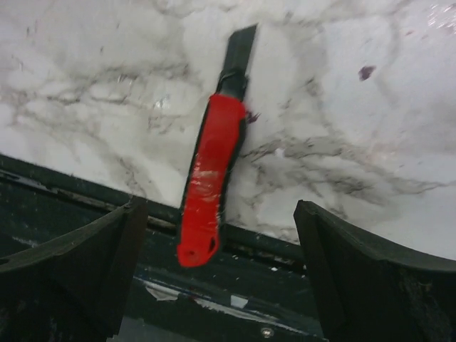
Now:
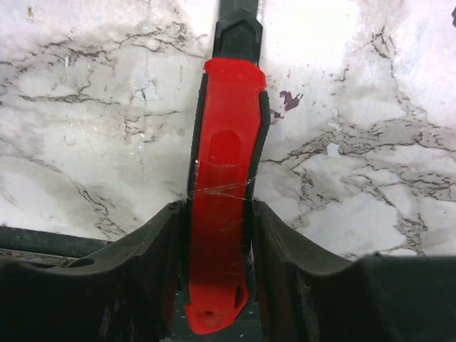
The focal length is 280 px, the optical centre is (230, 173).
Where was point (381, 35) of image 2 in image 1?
[311, 81]
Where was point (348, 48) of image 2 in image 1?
[290, 87]
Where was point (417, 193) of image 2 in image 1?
[339, 191]
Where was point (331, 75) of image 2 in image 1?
[279, 103]
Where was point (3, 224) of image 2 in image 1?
[71, 175]
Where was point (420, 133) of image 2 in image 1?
[340, 149]
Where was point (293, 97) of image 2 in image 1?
[253, 115]
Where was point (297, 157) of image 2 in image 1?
[255, 154]
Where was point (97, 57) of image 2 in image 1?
[136, 78]
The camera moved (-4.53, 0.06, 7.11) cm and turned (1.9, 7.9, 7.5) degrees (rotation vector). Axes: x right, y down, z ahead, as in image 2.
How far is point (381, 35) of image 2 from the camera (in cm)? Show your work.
In image 1: (311, 81)
Lens distortion: small
With the camera's turn undone = (311, 81) rotated by (-1.9, -7.9, -7.5) degrees = (259, 87)
Parallax in x = 259 - 381 = -122 px
Pixels from centre = 259 - 230 = 29 px
Depth = (focal length * move right - pixels from centre * move ahead) / parallax = (280 * (-4.53) - 29 * 7.11) / (-122) = (-1268.4 - 206.19) / (-122) = -1474.59 / (-122) = 12.1 cm
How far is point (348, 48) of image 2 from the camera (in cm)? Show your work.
In image 1: (290, 87)
Lens distortion: small
With the camera's turn undone = (290, 87) rotated by (-1.9, -7.9, -7.5) degrees = (240, 94)
Parallax in x = 240 - 348 = -108 px
Pixels from centre = 240 - 230 = 10 px
Depth = (focal length * move right - pixels from centre * move ahead) / parallax = (280 * (-4.53) - 10 * 7.11) / (-108) = (-1268.4 - 71.1) / (-108) = -1339.5 / (-108) = 12.4 cm
